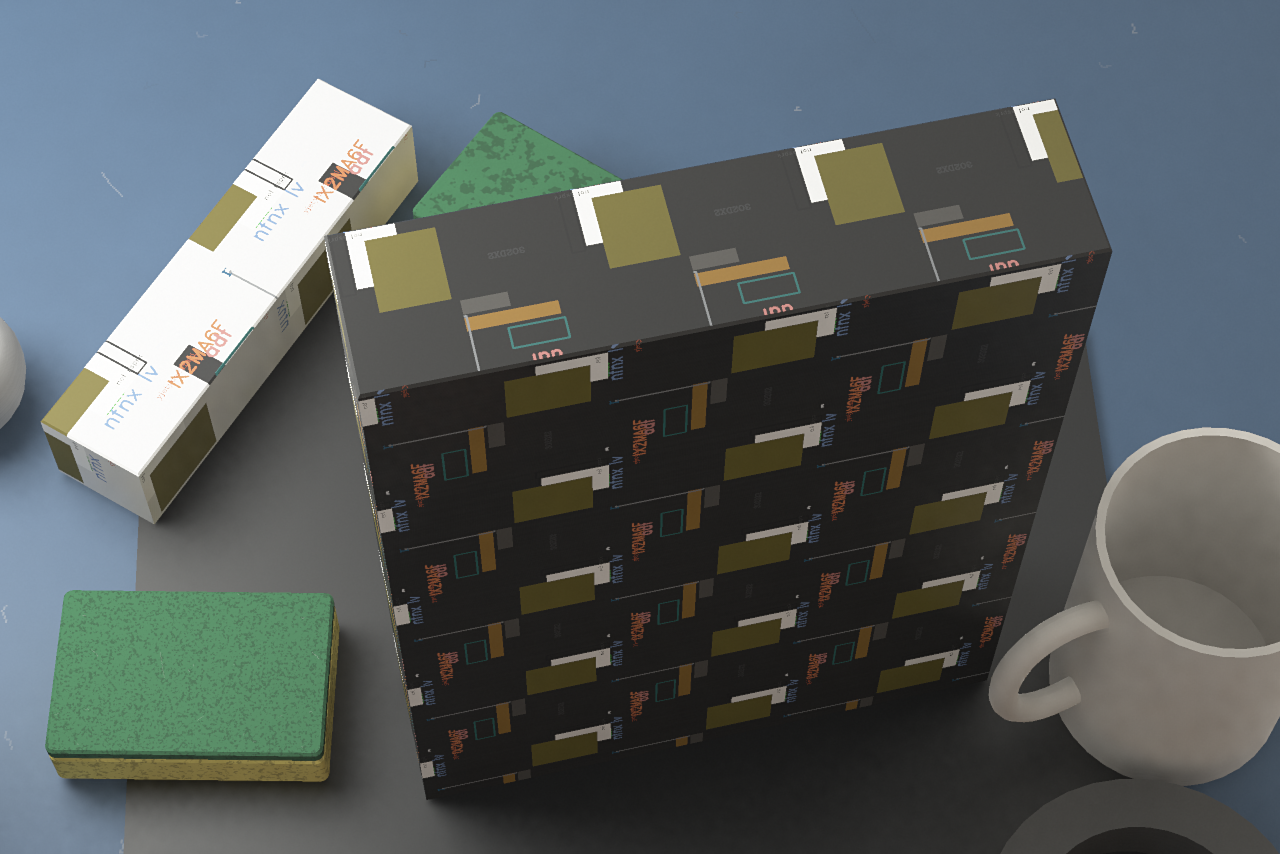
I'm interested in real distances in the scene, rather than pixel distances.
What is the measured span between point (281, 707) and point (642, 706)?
12.8 centimetres

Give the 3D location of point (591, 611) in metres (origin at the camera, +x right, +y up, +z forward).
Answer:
(-0.015, -0.058, 0.857)

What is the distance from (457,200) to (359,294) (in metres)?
0.319

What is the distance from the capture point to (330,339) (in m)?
1.055

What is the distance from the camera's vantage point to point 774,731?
0.976m

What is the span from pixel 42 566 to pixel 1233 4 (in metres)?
0.541

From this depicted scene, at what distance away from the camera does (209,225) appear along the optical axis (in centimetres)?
103.3

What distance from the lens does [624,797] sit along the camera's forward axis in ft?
3.161

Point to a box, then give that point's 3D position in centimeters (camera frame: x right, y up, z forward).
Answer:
[715, 436], at (2.2, -0.3, 77.4)

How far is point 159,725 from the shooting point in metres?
0.948

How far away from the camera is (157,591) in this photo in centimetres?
97.3

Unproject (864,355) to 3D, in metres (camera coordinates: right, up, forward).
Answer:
(0.062, 0.020, 0.753)

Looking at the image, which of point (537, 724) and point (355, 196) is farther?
point (355, 196)

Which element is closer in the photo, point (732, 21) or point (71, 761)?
point (71, 761)

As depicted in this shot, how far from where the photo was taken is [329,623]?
3.173 ft

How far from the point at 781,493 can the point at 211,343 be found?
283mm

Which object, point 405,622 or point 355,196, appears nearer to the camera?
point 405,622

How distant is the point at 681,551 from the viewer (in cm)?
83.4
